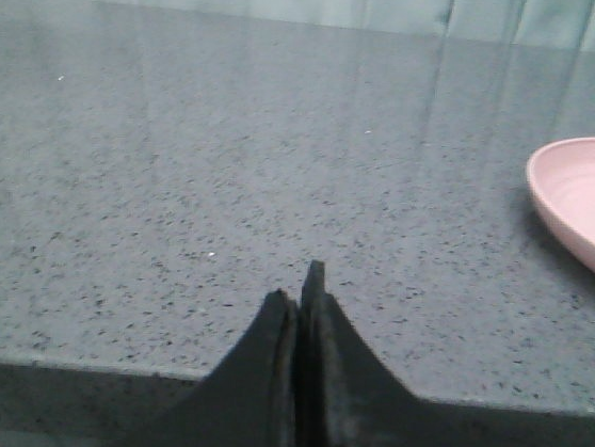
| depth to the plate at (593, 198) | 30.5 cm. |
| the surface at (195, 336) distance from the plate at (593, 198) | 24.4 cm. |
| the surface at (270, 250) distance to camera | 24.6 cm. |
| camera depth of the surface at (195, 336) | 19.4 cm. |
